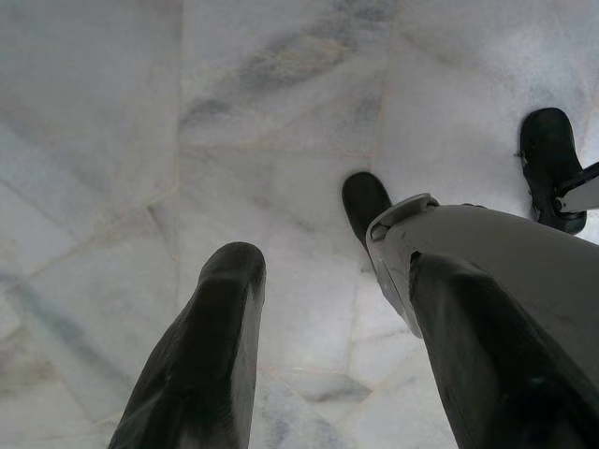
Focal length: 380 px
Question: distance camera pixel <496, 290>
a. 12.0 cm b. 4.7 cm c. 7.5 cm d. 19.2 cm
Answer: c

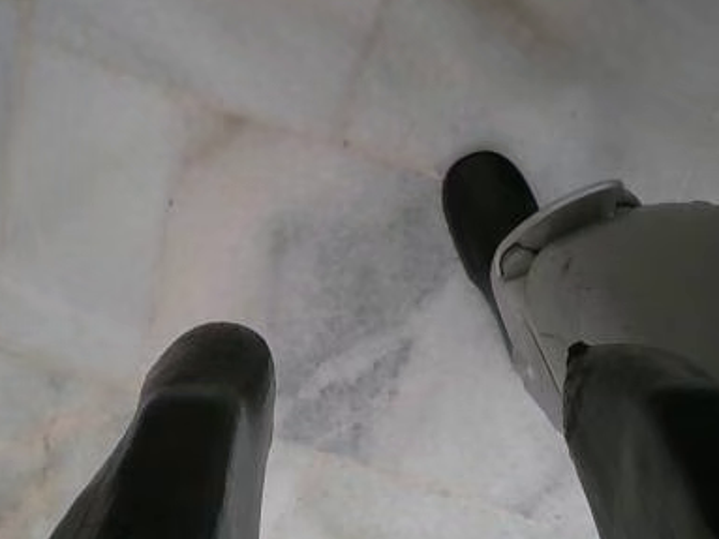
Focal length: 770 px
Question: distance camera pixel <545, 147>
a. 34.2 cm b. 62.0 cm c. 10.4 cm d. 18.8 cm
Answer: b

